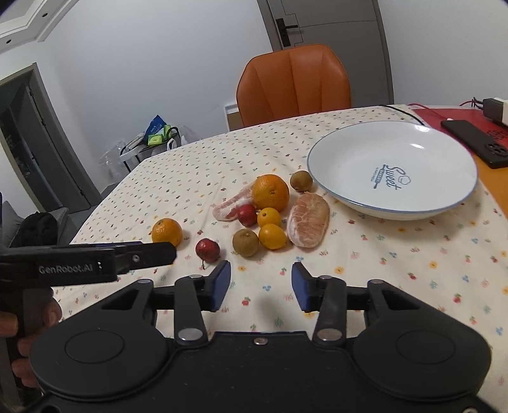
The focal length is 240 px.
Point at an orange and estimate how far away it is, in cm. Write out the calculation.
Position in the image: (270, 191)
Edges: (252, 190), (289, 194)
Span in pixels = sqrt((289 - 252)^2 + (194 - 190)^2) = 37 px
Real span: about 4.2 cm
Distance from the camera = focal length * real span / span in pixels = 240 * 4.2 / 37 = 27.2 cm
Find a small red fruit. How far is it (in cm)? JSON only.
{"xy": [247, 217], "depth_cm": 26.2}
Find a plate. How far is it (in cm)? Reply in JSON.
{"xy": [403, 171], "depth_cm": 25.9}
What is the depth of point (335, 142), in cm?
30.9
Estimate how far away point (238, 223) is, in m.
0.278
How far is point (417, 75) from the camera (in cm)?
104.0
